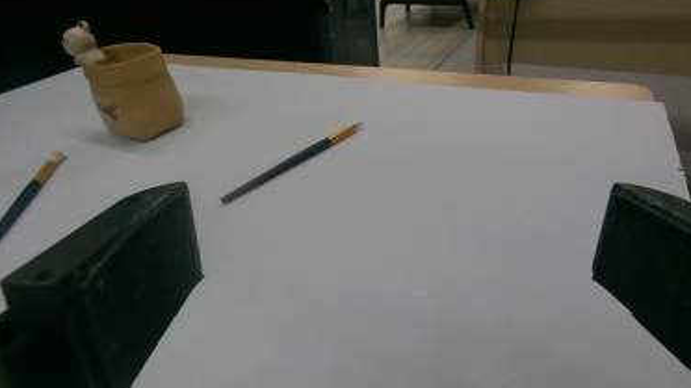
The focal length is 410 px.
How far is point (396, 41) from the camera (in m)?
3.01
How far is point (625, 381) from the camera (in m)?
0.17
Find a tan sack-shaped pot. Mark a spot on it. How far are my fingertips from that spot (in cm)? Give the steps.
Where the fingertips would meet: at (406, 233), depth ≈ 11.2 cm
Tan sack-shaped pot: at (136, 90), depth ≈ 37.2 cm
Forward = object depth - fingertip depth = 37.2 - 11.2 = 26.0 cm
Right of the fingertips ≈ -22.9 cm
Down from the fingertips ≈ -11.7 cm
Straight-line distance = √(forward² + right² + down²) = √(26.0² + (-22.9)² + (-11.7)²) = 36.6 cm
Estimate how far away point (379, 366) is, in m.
0.18
